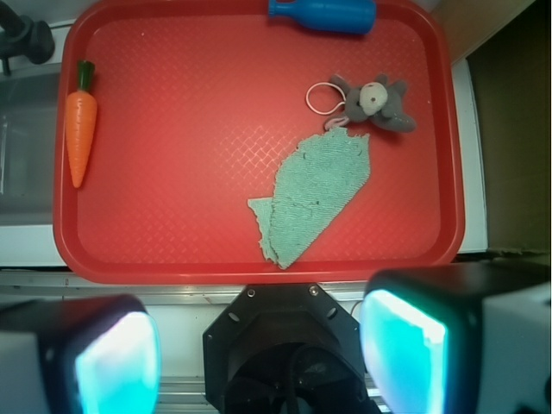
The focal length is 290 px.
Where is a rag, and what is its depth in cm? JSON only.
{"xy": [314, 189], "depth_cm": 29.1}
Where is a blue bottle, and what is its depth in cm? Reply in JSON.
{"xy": [323, 15], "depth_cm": 28.2}
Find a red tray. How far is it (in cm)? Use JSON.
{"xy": [173, 241], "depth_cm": 29.1}
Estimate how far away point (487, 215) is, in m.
0.302
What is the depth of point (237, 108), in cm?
29.9
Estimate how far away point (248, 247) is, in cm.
29.2
